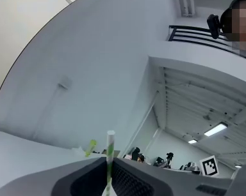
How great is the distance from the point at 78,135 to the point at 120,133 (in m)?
0.875

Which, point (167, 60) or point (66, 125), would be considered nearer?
point (66, 125)

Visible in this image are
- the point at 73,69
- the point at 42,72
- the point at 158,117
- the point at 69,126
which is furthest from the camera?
the point at 158,117

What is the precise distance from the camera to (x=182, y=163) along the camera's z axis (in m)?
4.486

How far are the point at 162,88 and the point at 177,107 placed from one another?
1.142 metres

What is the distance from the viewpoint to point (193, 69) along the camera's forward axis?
1.278 meters

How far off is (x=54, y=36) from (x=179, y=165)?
6928mm

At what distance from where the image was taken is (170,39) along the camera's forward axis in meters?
1.797

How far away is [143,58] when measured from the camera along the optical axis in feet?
4.785

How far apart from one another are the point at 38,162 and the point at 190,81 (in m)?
2.501

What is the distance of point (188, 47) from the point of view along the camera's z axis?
1354 mm

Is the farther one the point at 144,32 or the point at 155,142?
the point at 155,142

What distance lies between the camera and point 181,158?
4609mm

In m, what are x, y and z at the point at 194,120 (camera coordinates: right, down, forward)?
(2.510, 0.695, 2.989)

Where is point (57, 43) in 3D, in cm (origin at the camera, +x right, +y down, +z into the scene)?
(-41.8, -38.5, 53.3)

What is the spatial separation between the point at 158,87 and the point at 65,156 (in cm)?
231.7

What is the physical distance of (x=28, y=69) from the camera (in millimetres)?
425

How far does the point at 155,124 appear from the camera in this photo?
4781 millimetres

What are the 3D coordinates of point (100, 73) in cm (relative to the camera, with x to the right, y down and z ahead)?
(-20.8, -23.8, 91.4)

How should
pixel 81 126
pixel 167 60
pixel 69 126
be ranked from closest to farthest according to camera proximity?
pixel 69 126, pixel 81 126, pixel 167 60

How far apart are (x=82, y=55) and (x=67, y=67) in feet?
0.512

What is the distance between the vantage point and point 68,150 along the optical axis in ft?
2.178

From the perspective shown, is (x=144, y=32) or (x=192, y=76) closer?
(x=144, y=32)
